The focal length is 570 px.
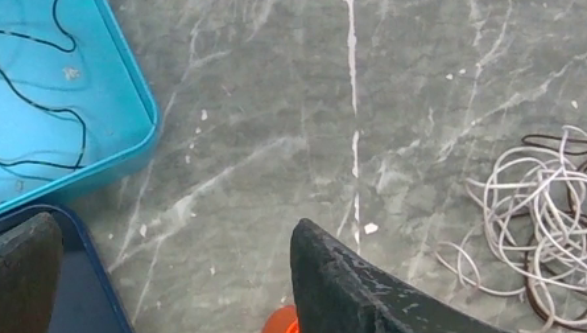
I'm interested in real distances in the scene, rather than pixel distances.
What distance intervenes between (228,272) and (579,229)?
241 mm

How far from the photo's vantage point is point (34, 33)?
0.34 meters

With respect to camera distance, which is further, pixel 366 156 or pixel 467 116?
pixel 467 116

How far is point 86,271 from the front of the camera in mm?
324

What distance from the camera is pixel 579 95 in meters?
0.44

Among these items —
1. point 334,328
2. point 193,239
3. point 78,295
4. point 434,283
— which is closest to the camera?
point 334,328

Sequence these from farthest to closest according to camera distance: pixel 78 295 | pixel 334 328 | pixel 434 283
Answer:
pixel 434 283 → pixel 78 295 → pixel 334 328

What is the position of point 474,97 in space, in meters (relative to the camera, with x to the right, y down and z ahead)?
(0.122, -0.048, 0.417)

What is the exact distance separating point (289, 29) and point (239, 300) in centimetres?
18.1

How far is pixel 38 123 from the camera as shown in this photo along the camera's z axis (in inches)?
13.06

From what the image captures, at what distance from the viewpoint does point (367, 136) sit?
0.39 m

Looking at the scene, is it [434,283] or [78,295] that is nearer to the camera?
[78,295]

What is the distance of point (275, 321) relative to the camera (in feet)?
1.11

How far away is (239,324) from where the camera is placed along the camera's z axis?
346mm

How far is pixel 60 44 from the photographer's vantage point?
344mm

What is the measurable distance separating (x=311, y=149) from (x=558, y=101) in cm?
18.4

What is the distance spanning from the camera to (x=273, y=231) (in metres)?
0.36

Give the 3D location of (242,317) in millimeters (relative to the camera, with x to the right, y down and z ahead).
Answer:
(-32, 92, 347)

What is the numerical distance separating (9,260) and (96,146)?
0.25 m

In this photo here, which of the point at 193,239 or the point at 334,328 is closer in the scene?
the point at 334,328

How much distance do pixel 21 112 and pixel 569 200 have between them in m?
0.37

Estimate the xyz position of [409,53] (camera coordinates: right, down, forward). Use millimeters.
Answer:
(78, -78, 410)

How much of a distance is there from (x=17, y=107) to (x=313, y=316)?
28.0cm
